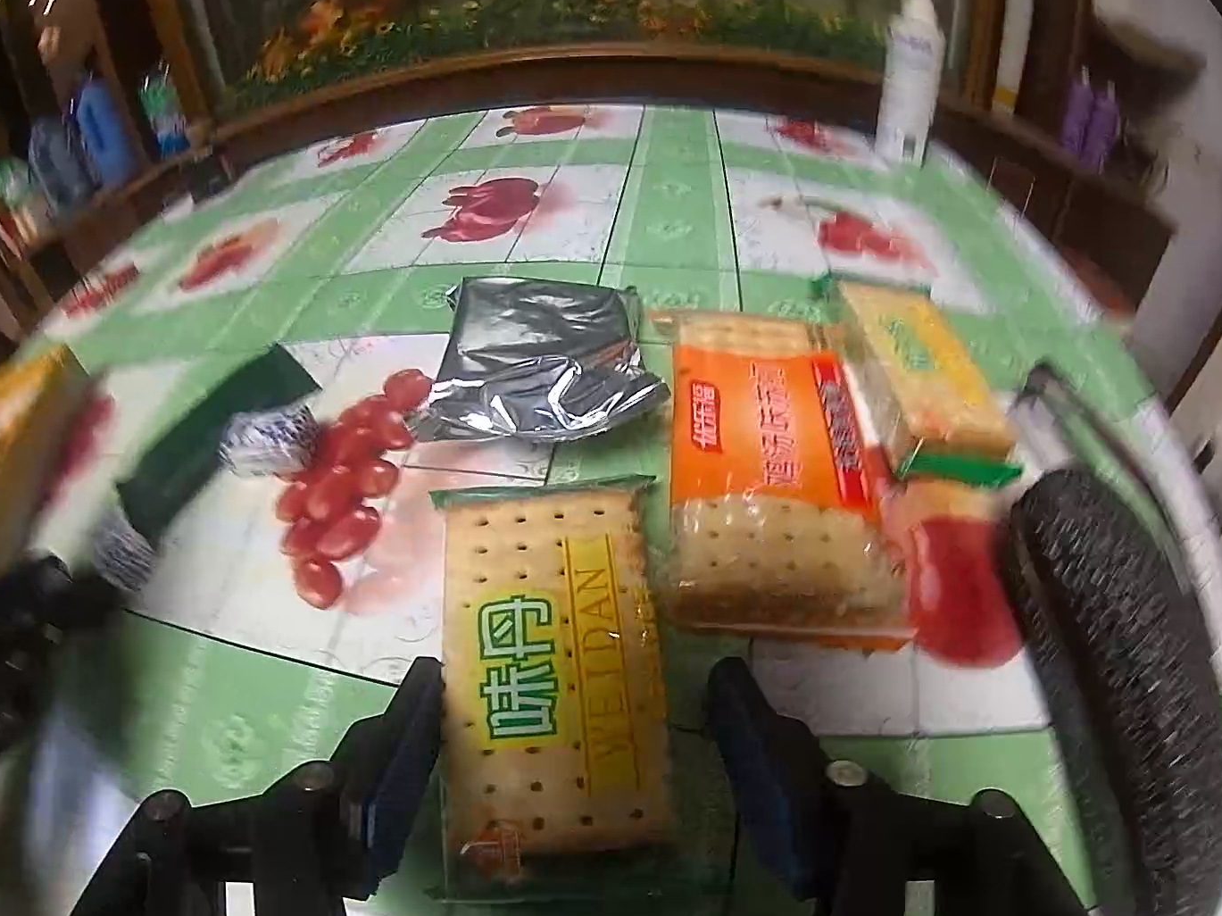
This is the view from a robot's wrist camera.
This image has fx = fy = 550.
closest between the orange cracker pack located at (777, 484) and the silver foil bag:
orange cracker pack
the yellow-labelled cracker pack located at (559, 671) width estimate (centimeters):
4.6
